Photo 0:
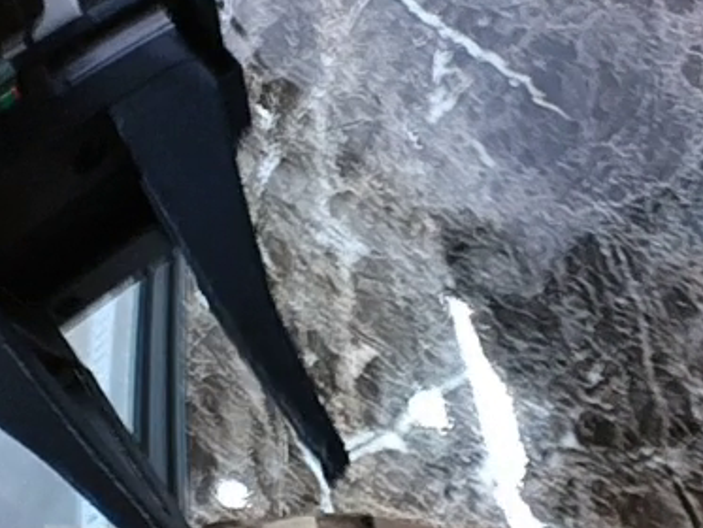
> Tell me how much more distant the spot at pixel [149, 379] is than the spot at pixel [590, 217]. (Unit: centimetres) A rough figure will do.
Roughly 17 cm farther from the camera.
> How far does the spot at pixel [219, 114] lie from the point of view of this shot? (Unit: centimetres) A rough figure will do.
About 11 cm.
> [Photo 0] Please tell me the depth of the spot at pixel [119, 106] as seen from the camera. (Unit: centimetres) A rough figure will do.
The spot at pixel [119, 106] sits about 11 cm away.
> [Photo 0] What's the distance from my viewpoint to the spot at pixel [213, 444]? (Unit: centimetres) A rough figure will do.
About 31 cm from the camera.
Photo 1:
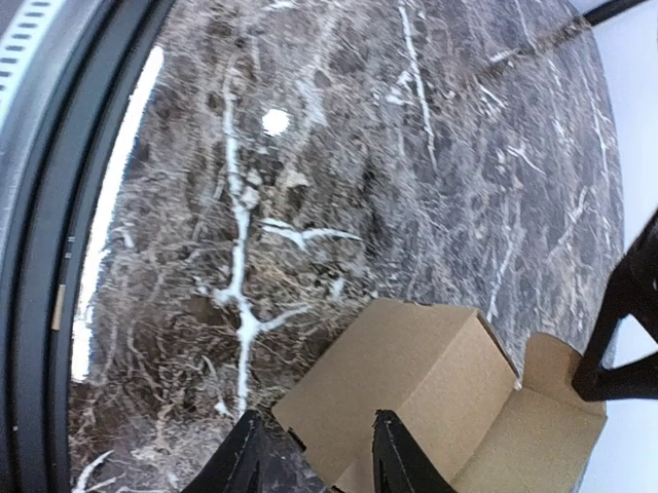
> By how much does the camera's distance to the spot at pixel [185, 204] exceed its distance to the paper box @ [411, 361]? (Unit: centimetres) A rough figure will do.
Around 5 cm, I think.
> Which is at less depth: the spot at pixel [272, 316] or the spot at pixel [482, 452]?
The spot at pixel [482, 452].
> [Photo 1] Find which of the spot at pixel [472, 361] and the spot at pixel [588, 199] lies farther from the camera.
The spot at pixel [588, 199] sits farther back.
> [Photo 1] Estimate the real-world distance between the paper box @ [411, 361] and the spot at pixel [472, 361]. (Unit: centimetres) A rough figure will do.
About 3 cm.
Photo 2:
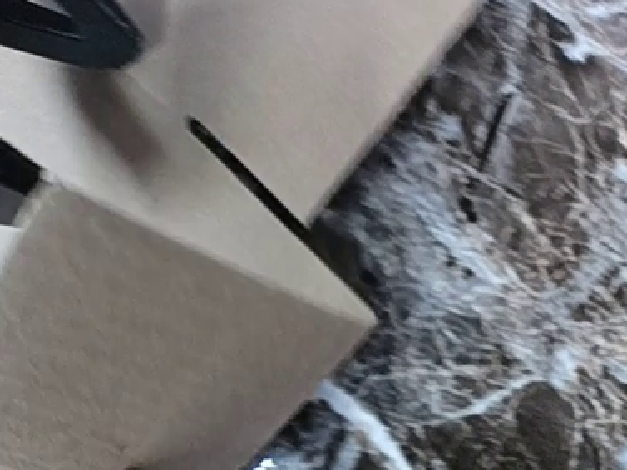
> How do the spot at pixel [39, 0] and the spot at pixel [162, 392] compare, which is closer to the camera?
The spot at pixel [162, 392] sits closer.
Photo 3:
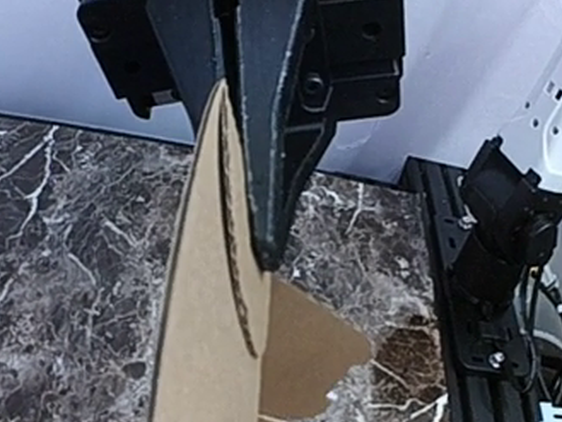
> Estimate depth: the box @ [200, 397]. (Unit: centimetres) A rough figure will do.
Around 9 cm.
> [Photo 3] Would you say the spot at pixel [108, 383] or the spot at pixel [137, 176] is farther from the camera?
the spot at pixel [137, 176]
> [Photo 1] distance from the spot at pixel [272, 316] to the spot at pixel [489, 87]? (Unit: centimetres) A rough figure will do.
I'd say 32 cm.
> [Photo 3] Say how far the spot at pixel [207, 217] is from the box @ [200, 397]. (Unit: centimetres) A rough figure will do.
Looks like 3 cm.
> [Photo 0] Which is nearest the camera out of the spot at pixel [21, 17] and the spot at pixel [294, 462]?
The closer one is the spot at pixel [21, 17].
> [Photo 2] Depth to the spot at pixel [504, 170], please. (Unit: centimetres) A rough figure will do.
Maybe 10 cm.
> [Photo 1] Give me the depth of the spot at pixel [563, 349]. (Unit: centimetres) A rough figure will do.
About 14 cm.
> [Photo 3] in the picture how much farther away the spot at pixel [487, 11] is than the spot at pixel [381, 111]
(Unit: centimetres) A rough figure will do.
About 39 cm further away.
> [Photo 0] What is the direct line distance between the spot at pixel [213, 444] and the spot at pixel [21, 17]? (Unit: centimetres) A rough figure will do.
~26 cm
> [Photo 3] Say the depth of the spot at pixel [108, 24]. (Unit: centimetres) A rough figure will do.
Estimated at 17 cm.
